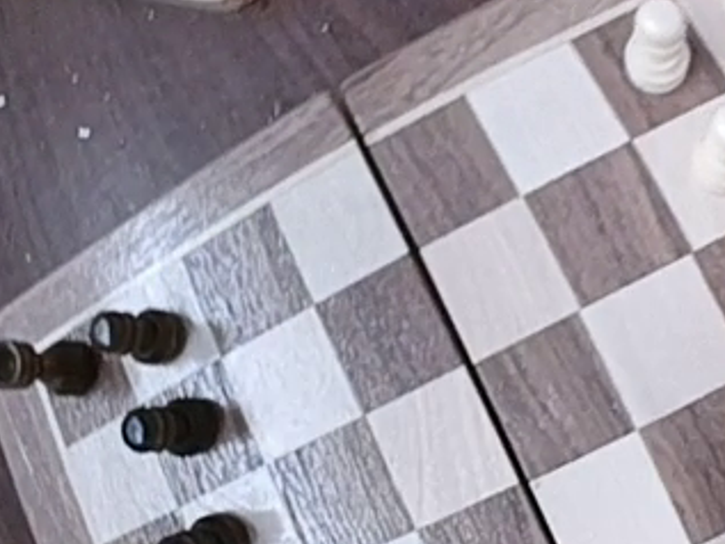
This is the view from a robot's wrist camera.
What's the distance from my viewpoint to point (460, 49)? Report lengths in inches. Roughly 7.6 inches from the viewpoint.
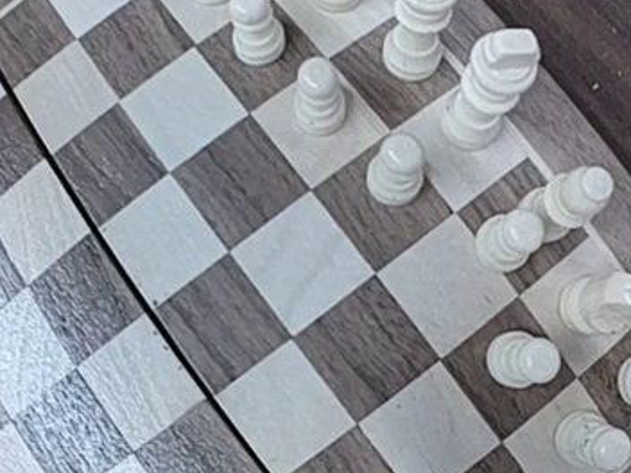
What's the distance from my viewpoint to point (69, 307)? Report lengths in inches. Roughly 6.8 inches from the viewpoint.
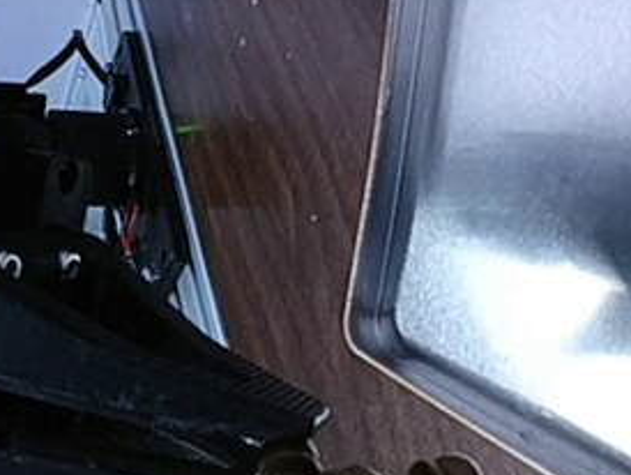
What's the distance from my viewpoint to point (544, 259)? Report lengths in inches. Roughly 8.3 inches from the viewpoint.
